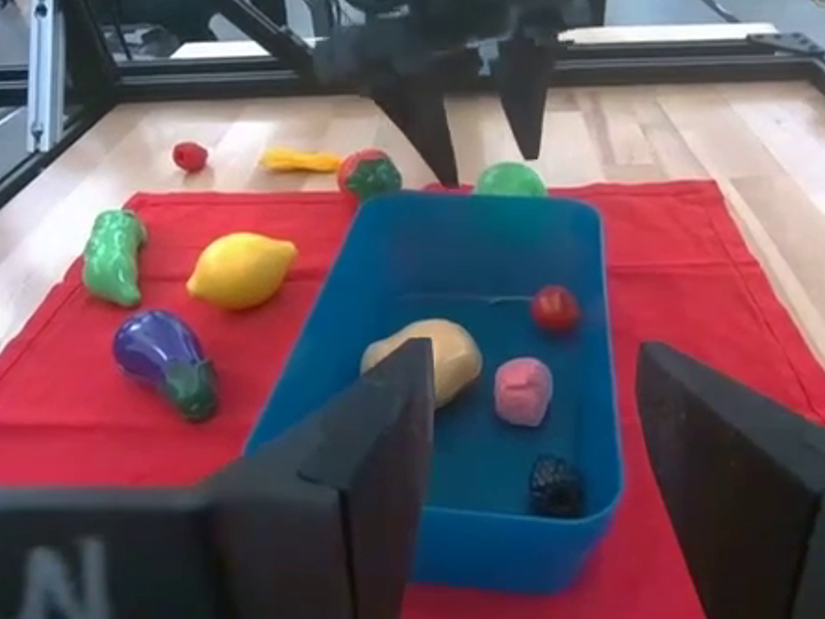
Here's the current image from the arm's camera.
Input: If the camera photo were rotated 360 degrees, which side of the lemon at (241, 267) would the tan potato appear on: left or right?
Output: right
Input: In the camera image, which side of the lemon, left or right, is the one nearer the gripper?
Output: right
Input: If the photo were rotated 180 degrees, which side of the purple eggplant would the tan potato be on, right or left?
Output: left
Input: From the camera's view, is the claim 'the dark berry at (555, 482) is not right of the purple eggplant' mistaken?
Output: yes
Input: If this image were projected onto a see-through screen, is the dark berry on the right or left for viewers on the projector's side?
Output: right
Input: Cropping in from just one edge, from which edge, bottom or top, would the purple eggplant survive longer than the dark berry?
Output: bottom
